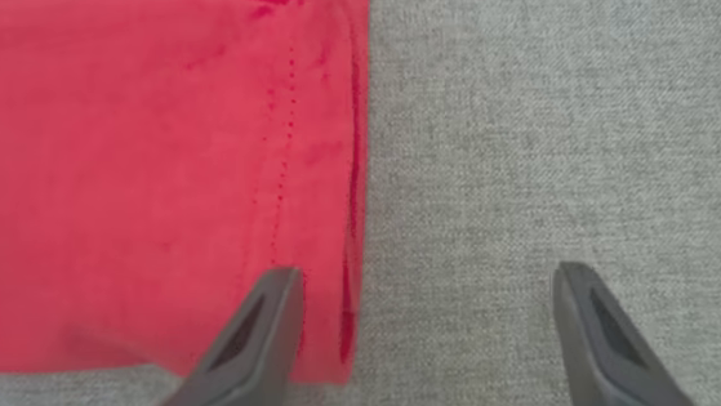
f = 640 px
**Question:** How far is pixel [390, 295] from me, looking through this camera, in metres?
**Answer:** 0.125 m.

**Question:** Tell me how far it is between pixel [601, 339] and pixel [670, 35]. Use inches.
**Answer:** Roughly 3.6 in.

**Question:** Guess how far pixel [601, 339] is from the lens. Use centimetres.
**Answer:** That's 8.6 cm.

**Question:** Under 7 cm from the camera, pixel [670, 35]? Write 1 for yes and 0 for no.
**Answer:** 0

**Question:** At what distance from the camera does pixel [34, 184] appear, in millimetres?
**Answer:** Around 137 mm.

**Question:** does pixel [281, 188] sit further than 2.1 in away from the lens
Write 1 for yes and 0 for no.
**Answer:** 1

